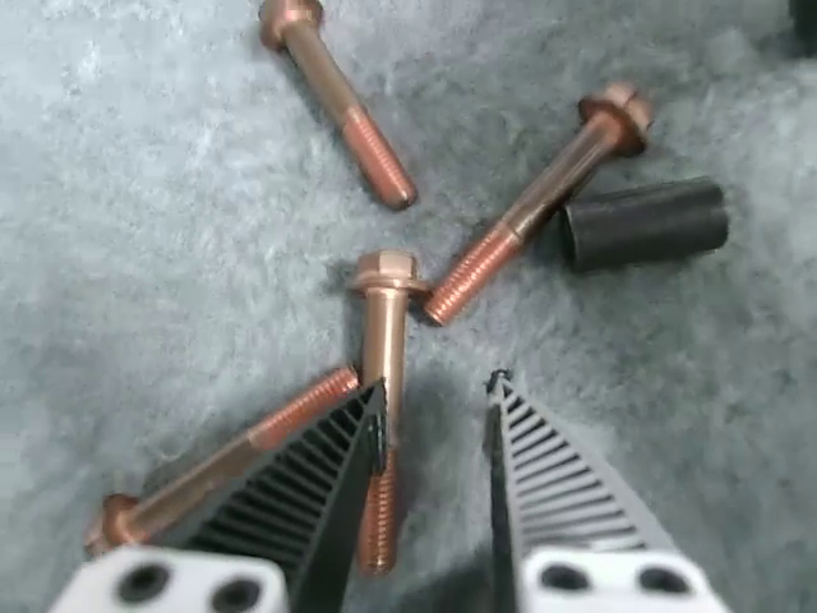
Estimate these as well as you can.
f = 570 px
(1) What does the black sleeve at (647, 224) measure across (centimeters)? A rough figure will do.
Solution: 2
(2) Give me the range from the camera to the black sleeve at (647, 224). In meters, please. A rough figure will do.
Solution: 0.13
